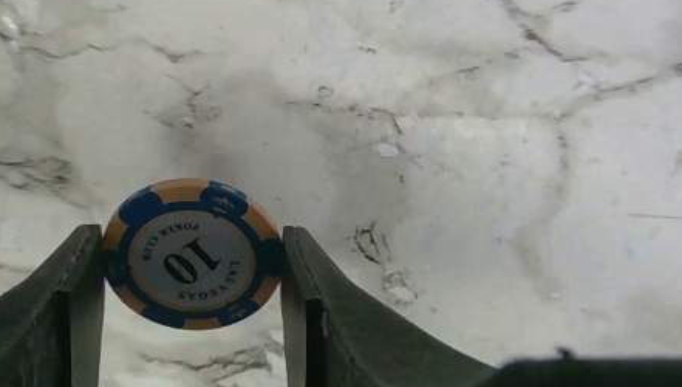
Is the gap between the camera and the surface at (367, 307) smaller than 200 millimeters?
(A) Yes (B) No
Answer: (A) Yes
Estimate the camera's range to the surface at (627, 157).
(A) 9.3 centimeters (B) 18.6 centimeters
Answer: (B) 18.6 centimeters
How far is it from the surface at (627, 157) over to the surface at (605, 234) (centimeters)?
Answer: 2.3 centimeters
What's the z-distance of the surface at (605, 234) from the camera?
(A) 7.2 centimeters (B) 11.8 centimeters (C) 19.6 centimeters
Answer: (C) 19.6 centimeters
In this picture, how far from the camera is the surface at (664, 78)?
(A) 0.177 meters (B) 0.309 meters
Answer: (A) 0.177 meters
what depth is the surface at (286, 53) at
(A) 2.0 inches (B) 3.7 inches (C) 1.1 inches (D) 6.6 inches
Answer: (D) 6.6 inches
